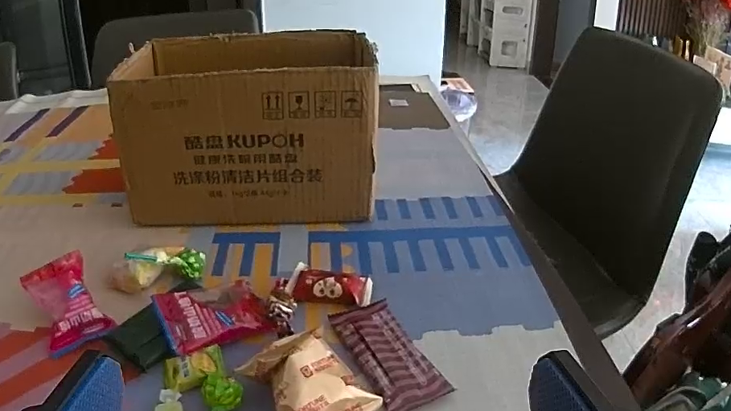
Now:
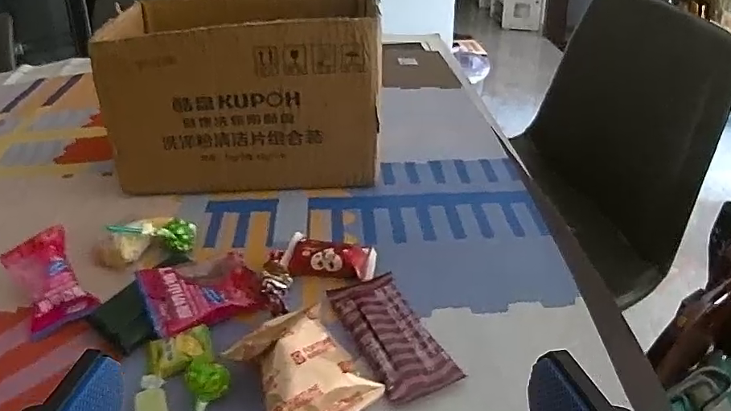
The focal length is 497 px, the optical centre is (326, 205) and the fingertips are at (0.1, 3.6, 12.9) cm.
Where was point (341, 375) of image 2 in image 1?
[344, 387]
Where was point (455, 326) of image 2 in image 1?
[445, 346]
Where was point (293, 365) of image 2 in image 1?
[302, 378]
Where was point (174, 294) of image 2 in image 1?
[189, 317]
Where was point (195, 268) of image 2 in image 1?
[206, 293]
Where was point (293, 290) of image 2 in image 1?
[297, 315]
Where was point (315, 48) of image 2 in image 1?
[318, 94]
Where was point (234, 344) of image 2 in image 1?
[247, 361]
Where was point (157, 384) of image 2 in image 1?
[174, 397]
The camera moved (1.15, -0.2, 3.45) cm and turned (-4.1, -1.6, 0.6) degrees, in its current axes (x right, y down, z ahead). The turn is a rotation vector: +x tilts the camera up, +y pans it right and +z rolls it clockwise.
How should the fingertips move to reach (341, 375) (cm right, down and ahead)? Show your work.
In image 1: (344, 387)
Lens distortion: too large to triangulate
Depth ~ 24.3 cm
Right of the camera ~ 0.8 cm
Down from the camera ~ 8.6 cm
Offset = (right, down, depth) - fingertips = (0.8, 8.6, 24.3) - (0.1, 3.6, 12.9) = (0.7, 5.0, 11.4) cm
Between the fingers? no
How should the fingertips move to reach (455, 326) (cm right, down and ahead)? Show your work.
In image 1: (445, 346)
Lens distortion: too large to triangulate
Depth ~ 29.8 cm
Right of the camera ~ 8.1 cm
Down from the camera ~ 7.6 cm
Offset = (right, down, depth) - fingertips = (8.1, 7.6, 29.8) - (0.1, 3.6, 12.9) = (8.0, 4.0, 16.9) cm
Between the fingers? no
